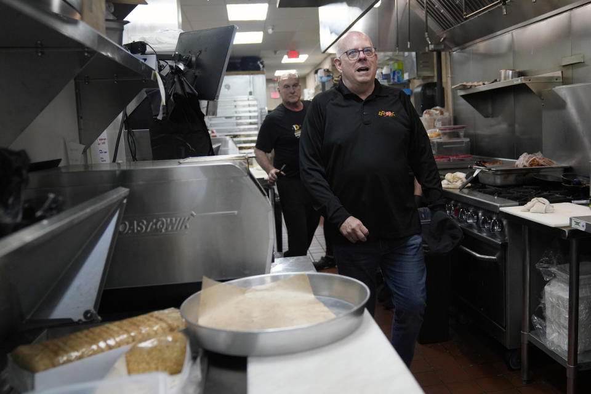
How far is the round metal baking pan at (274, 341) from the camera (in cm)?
99.6
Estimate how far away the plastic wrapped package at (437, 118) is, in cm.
495.3
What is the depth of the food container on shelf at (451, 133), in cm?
459.4
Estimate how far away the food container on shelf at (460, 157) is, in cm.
435.9
